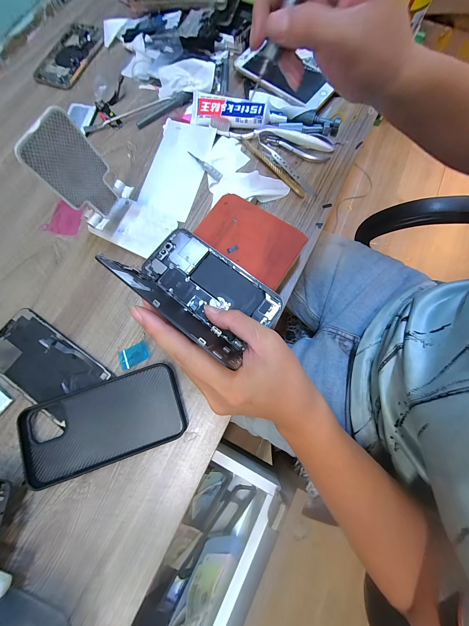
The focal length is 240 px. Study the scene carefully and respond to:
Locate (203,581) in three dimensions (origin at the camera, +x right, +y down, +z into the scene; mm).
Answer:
(-50, 437, 387)

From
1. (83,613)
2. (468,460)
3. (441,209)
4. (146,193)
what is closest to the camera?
(468,460)

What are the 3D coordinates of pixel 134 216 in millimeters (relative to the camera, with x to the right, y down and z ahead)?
(-134, -130, 318)

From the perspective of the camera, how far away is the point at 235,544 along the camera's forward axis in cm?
42.5

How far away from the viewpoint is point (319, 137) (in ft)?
1.122

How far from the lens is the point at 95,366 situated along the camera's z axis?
0.895 feet

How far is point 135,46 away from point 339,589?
1.578 meters

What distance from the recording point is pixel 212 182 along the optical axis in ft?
1.085

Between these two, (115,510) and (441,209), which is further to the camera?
(441,209)

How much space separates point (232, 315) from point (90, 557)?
0.883 ft

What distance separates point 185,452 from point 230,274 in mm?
195

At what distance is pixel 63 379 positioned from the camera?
26.9cm

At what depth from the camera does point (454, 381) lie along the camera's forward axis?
22.9 centimetres

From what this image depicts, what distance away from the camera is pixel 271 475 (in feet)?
1.380

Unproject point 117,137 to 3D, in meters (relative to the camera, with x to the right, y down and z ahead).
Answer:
(-0.178, -0.266, 0.361)

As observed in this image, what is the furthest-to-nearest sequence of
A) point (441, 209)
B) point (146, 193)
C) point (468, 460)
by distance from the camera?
point (441, 209) → point (146, 193) → point (468, 460)

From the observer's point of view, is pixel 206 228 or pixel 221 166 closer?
pixel 206 228

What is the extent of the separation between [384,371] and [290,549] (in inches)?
37.95

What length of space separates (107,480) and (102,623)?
4.46 inches

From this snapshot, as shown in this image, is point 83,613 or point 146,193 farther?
point 146,193

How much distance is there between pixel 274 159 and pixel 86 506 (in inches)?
18.60

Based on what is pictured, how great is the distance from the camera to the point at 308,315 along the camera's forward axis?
1.637ft

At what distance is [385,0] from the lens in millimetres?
176
